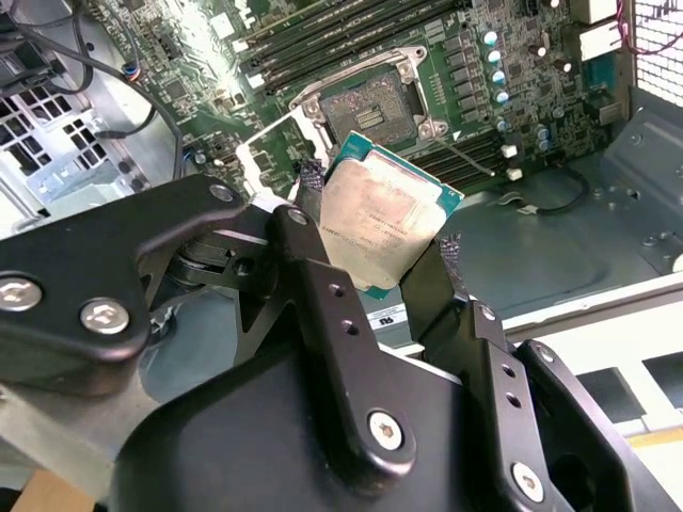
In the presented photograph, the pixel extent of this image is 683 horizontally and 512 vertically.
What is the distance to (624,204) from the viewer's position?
257mm

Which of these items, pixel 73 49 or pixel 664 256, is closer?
pixel 664 256

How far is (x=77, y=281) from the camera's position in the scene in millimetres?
63

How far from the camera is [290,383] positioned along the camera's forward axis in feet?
0.23

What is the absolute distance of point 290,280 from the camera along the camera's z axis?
0.300 ft

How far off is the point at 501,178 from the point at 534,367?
0.25m

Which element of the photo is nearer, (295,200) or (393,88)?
(295,200)

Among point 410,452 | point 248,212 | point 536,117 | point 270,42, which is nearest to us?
point 410,452

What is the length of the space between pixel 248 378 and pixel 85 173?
311 mm

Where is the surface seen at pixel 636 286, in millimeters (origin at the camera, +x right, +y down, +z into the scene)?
(148, 16, 209)

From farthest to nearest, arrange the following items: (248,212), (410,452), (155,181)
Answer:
(155,181) > (248,212) > (410,452)

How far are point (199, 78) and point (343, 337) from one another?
11.11 inches

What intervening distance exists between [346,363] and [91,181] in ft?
0.85

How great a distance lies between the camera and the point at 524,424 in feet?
0.26

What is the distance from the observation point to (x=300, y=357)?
0.07 meters

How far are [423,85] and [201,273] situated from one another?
0.816 ft

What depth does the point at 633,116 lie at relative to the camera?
27.2cm

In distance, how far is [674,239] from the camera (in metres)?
0.21

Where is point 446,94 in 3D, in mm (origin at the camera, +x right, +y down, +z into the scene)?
(76, -113, 300)

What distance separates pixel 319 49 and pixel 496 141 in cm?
14.4

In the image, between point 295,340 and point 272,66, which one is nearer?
point 295,340

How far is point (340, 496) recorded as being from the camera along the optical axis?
0.06m

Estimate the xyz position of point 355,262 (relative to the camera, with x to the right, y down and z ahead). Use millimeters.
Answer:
(6, 3, 154)
